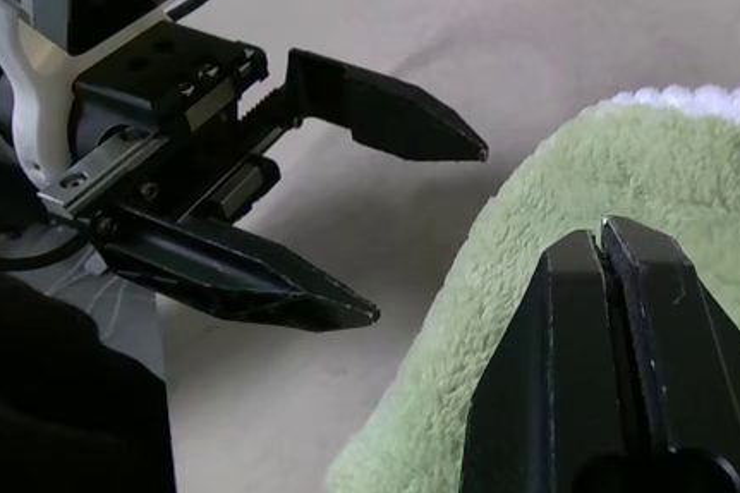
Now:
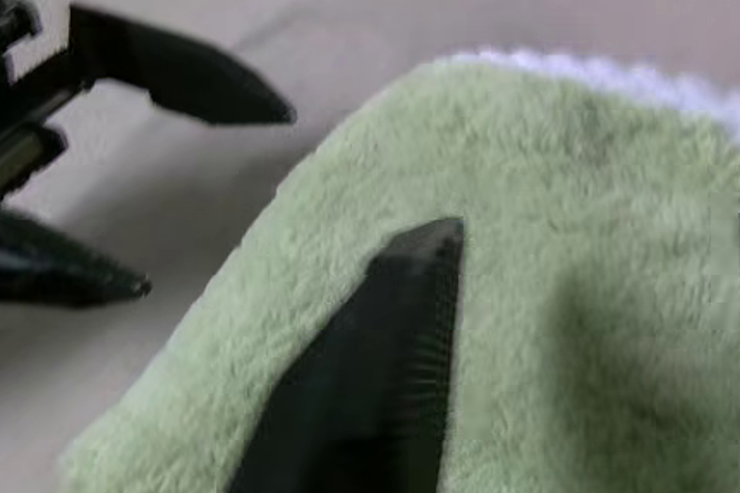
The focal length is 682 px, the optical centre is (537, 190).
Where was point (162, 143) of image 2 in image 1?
[338, 160]
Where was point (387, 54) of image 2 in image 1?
[548, 77]
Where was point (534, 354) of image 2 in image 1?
hidden
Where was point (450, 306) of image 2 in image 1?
on the gripper
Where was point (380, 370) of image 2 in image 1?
on the gripper
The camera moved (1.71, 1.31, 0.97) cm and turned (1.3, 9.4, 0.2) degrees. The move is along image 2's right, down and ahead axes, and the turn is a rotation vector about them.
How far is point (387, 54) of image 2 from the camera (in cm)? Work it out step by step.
Match in image 1: (548, 77)
Lens distortion: small
Without the rotation = (548, 77) rotated by (-1.3, -9.4, -0.2) degrees = (435, 92)
Parallax in x = 435 − 387 = 48 px
Pixels from centre = 435 − 537 = -102 px
Depth = (focal length × move right − pixels from centre × move ahead) ÷ parallax = (682 × 1.71 − (-102) × 0.97) ÷ 48 = (1166.22 − (-98.94)) ÷ 48 = 1265.16 ÷ 48 = 26.4 cm
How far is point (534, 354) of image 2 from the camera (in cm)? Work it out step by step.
Match in image 1: hidden, so can't triangulate
Estimated depth ≈ 10.9 cm
